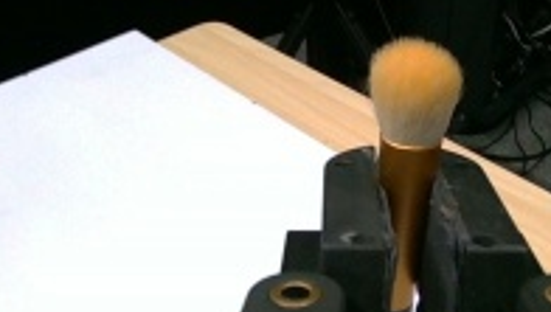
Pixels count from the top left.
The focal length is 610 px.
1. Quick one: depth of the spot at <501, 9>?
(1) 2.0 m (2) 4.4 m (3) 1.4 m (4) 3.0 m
3
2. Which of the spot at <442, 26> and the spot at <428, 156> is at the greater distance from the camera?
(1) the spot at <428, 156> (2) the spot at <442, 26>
2
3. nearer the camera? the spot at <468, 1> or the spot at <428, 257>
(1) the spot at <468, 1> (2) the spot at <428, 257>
2
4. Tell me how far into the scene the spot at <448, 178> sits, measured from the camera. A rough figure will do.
0.1 m
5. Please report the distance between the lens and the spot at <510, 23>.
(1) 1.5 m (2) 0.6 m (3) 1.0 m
1
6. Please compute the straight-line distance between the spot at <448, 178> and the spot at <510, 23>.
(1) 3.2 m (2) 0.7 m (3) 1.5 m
3
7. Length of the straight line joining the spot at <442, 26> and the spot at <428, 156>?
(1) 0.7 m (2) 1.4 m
2
